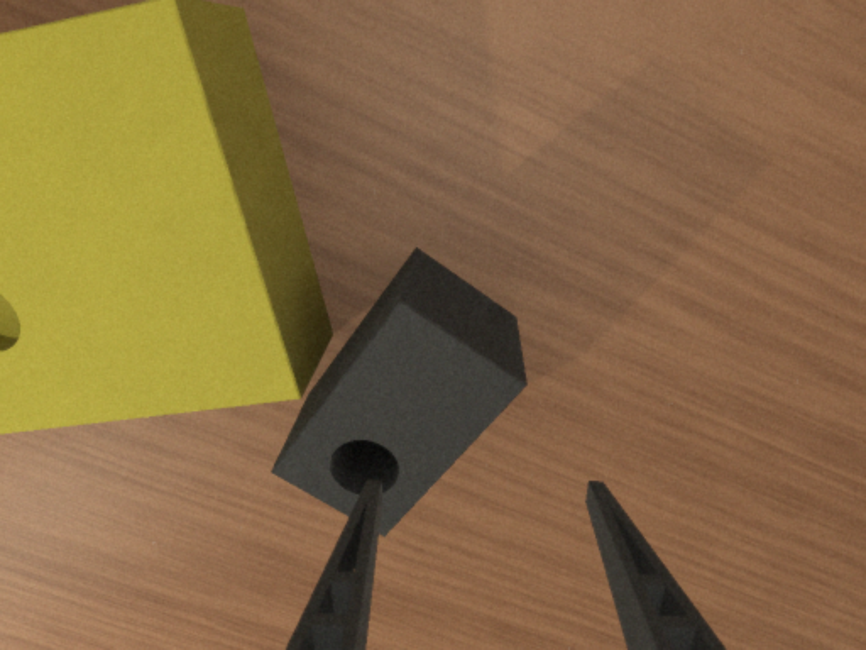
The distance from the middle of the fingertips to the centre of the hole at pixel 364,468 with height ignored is 4.3 cm.
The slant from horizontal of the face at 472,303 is 90 degrees.
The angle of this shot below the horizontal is 64 degrees.
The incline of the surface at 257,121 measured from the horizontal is 90 degrees.
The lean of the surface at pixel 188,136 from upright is 90 degrees.
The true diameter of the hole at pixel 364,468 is 2.1 cm.
